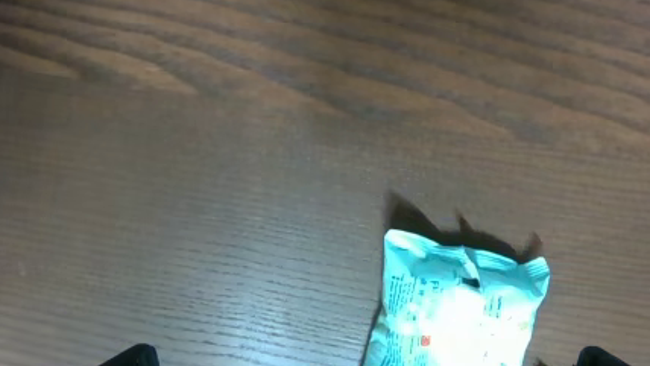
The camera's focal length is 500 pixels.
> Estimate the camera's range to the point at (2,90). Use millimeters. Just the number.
261
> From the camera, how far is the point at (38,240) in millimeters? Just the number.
264
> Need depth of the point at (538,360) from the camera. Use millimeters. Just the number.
250
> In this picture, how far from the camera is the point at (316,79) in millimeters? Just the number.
251
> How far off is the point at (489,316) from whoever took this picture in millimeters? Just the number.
225
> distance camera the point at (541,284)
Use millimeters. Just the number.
232
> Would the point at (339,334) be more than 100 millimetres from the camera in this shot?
yes
